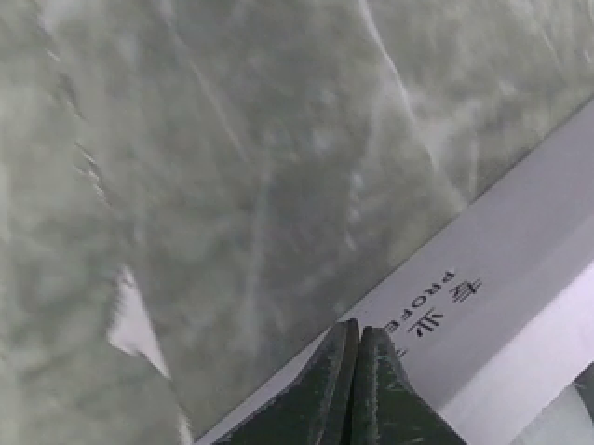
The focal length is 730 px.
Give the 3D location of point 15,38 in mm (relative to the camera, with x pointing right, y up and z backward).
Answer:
(-58, 39, -163)

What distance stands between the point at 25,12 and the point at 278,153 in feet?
0.205

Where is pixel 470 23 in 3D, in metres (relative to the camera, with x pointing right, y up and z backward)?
(0.047, 0.054, -0.196)

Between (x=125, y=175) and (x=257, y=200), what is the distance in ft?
0.104

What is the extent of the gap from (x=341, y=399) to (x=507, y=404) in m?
0.055

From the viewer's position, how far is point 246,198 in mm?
183

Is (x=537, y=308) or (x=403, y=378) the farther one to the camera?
(x=537, y=308)

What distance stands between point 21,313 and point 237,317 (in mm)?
49

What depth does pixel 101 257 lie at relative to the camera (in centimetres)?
17.5

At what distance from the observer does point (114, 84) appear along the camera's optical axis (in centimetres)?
17.0

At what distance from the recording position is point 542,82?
0.673 ft

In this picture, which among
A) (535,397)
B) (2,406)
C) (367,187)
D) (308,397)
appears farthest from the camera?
(367,187)

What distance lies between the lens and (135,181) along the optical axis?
0.175 metres

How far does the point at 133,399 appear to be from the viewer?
0.181 m

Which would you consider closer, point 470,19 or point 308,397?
point 308,397

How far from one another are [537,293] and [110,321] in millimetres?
99

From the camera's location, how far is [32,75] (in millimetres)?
165

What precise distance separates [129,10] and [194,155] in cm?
3.5

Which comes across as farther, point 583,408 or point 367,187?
point 367,187

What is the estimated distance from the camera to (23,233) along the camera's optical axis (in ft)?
0.554

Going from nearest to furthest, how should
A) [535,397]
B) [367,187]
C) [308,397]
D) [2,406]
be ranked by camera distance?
[308,397], [535,397], [2,406], [367,187]

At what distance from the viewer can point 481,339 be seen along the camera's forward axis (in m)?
0.149

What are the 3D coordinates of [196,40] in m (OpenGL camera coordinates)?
(-0.023, 0.042, -0.175)
